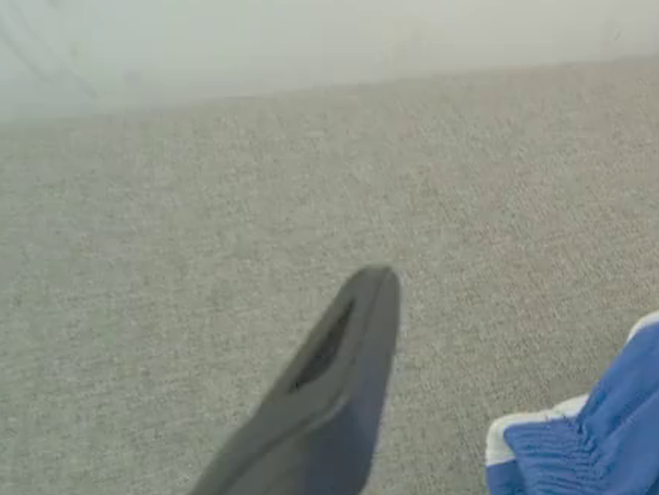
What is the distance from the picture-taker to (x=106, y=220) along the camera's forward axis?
1.005ft

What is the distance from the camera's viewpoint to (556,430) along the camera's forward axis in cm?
18.2

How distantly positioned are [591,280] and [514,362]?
4.7cm

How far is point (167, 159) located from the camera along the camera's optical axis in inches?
13.20

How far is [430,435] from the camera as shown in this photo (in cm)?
22.1

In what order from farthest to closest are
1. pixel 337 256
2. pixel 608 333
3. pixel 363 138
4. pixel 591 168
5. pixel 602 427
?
1. pixel 363 138
2. pixel 591 168
3. pixel 337 256
4. pixel 608 333
5. pixel 602 427

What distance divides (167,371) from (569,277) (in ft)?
0.426

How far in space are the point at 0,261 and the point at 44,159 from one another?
0.064m

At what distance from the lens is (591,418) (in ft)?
0.608

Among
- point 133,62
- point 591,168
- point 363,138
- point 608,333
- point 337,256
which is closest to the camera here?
point 608,333

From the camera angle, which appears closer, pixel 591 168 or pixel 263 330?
pixel 263 330

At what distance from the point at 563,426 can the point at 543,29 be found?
385 mm

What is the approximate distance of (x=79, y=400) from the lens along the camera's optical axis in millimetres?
246

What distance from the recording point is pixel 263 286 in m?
0.272

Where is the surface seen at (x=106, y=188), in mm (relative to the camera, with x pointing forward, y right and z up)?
(322, -81, 23)

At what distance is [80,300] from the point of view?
27.6 cm

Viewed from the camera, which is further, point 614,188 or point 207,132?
point 207,132

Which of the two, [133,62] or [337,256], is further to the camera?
[133,62]

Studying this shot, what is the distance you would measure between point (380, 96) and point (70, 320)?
16.8 centimetres

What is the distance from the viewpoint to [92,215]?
31.0 cm

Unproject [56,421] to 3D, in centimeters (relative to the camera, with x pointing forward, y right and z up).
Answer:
(24.1, -7.1, -4.7)

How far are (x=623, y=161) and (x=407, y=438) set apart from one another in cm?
16.5

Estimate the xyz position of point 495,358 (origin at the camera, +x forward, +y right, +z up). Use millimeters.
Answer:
(237, 50, -35)
